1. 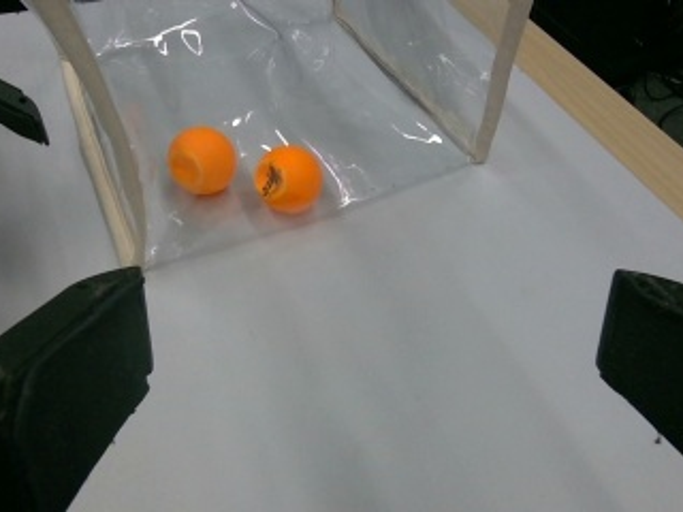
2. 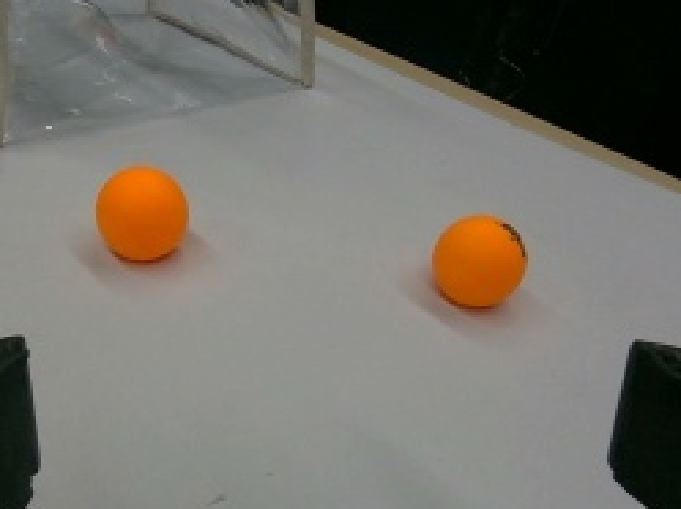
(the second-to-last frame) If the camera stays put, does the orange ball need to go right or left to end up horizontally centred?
Right

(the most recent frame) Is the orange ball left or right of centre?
Left

